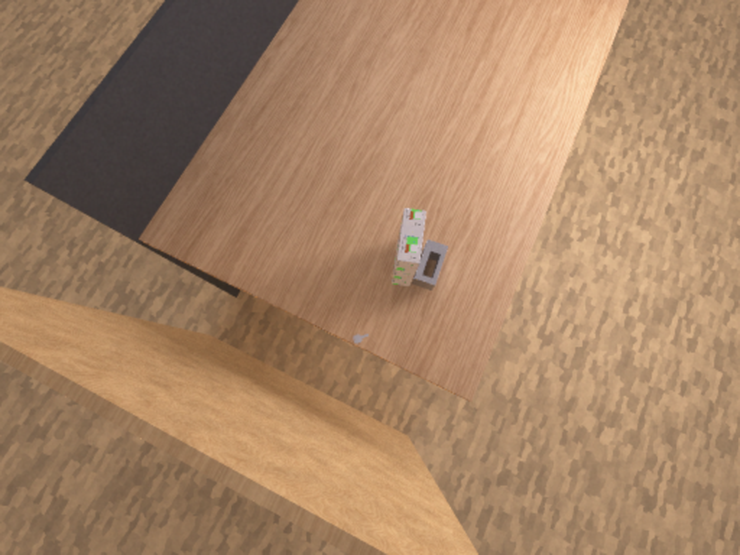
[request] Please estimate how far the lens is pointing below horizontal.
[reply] 76°.
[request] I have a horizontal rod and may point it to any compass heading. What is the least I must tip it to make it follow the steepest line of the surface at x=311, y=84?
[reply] 0°.
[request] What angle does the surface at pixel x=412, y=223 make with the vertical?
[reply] 90°.
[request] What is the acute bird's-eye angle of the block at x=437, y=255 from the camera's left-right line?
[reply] 70°.
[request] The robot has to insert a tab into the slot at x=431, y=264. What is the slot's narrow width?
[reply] 29 millimetres.
